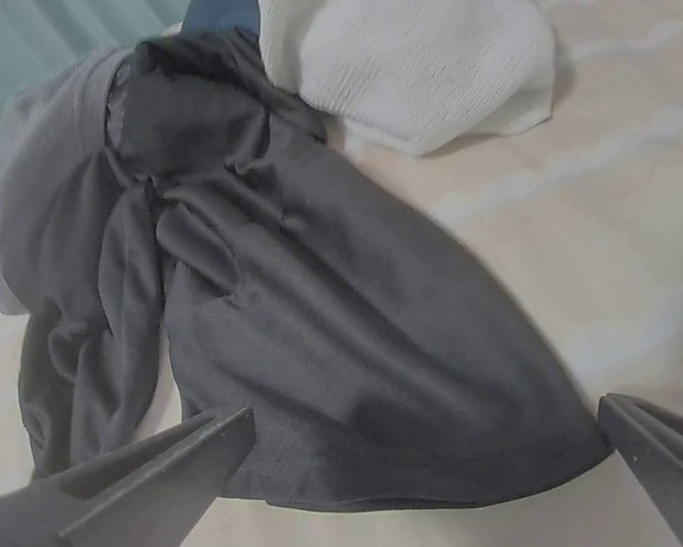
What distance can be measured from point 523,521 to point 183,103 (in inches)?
9.27

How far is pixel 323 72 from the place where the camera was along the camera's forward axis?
0.558 ft

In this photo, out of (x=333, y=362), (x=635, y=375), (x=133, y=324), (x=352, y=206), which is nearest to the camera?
(x=635, y=375)

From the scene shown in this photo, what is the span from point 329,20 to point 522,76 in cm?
9.2

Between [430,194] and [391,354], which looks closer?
[391,354]

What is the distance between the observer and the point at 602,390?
9.4 cm

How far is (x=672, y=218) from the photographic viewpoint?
0.103 metres

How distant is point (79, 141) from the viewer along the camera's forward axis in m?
0.244

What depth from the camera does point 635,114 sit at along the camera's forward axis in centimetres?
12.9

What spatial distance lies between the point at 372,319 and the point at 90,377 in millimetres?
159

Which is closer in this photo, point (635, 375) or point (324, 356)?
point (635, 375)

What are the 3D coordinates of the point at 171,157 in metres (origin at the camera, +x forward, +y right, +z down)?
(0.202, -0.097, -0.062)

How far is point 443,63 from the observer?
0.479ft

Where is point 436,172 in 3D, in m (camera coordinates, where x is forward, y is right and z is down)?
(0.170, 0.044, -0.047)

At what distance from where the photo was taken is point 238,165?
0.656 feet

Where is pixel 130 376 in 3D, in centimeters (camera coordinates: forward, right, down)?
(17.5, -10.3, 5.1)

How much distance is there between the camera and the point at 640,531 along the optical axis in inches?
2.81

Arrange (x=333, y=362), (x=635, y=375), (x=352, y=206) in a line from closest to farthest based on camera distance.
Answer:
(x=635, y=375), (x=333, y=362), (x=352, y=206)

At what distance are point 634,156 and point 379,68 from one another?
0.120 meters

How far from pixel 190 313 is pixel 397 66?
0.480 feet

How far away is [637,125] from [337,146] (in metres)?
0.162

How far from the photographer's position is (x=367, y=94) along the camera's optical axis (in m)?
0.167

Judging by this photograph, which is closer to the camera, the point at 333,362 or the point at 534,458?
the point at 534,458
